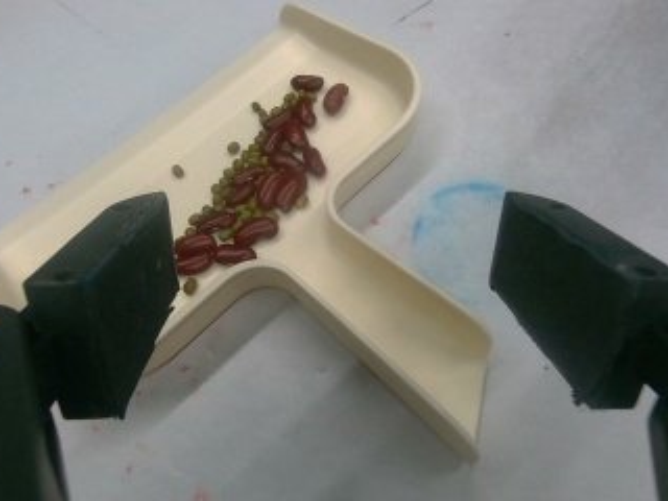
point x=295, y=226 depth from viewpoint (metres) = 0.170
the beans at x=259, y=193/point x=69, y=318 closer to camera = point x=69, y=318
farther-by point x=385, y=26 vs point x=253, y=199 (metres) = 0.049
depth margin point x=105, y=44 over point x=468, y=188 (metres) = 0.075
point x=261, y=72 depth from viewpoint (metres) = 0.217
